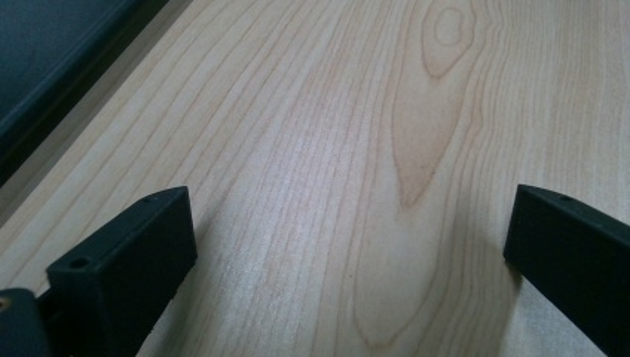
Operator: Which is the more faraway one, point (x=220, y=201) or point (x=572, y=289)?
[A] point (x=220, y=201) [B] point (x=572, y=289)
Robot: A
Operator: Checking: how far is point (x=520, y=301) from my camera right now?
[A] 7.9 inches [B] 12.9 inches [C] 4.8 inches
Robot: C
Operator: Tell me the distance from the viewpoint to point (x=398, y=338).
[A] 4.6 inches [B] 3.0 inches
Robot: A
